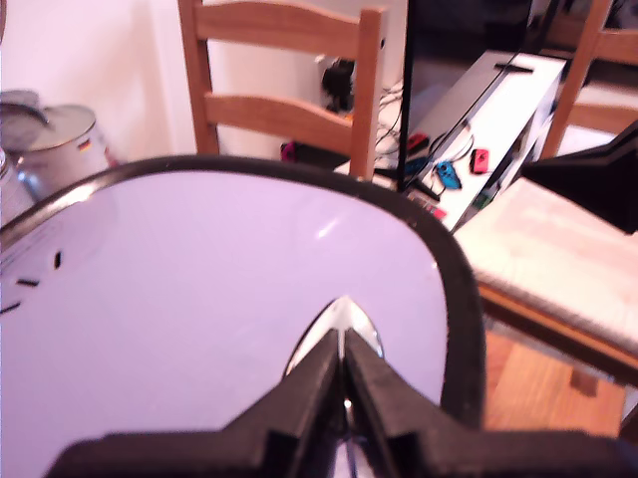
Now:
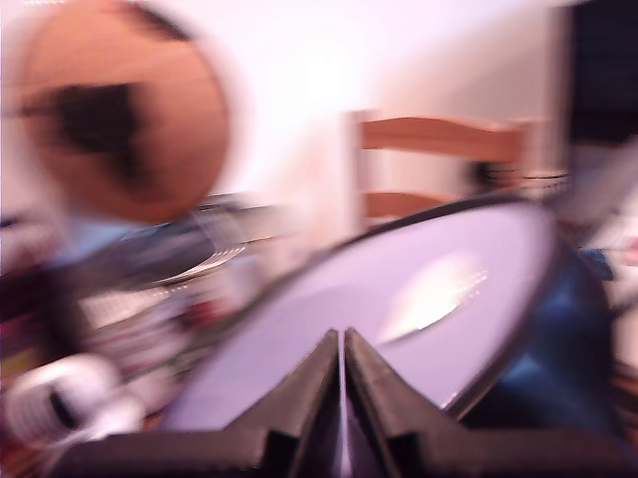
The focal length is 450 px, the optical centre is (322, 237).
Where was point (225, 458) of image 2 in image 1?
on the gripper
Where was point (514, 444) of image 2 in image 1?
on the gripper
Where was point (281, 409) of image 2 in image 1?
on the gripper
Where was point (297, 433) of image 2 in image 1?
on the gripper
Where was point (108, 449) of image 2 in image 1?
on the gripper
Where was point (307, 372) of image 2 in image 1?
on the gripper
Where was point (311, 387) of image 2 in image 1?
on the gripper
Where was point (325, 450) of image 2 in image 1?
on the gripper
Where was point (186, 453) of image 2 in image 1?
on the gripper
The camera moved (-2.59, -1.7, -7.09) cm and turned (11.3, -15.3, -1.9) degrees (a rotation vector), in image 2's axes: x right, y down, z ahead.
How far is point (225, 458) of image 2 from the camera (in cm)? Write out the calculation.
Match in image 1: it moves with the camera, so can't triangulate
Depth by eye ≈ 5.4 cm
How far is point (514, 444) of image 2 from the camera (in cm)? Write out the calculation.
Match in image 1: it moves with the camera, so can't triangulate
Depth by eye ≈ 5.5 cm
